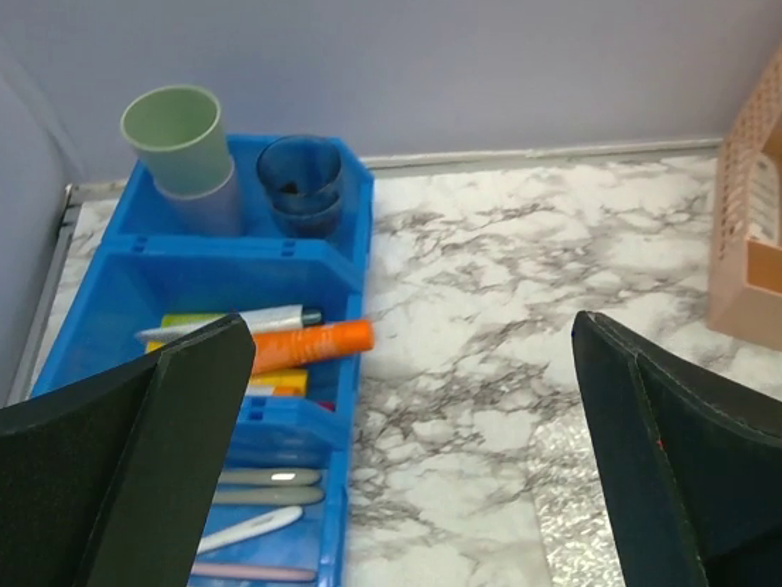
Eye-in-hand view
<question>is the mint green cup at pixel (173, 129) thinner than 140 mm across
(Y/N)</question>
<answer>Y.</answer>
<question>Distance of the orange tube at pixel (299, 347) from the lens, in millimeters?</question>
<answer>It's 488 mm away.</answer>
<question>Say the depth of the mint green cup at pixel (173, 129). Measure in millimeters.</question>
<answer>The mint green cup at pixel (173, 129) sits about 548 mm away.</answer>
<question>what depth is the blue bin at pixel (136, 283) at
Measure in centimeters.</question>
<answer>Looks like 52.4 cm.</answer>
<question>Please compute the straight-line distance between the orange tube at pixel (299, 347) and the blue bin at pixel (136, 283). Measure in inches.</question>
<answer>Straight line: 7.0 in.</answer>
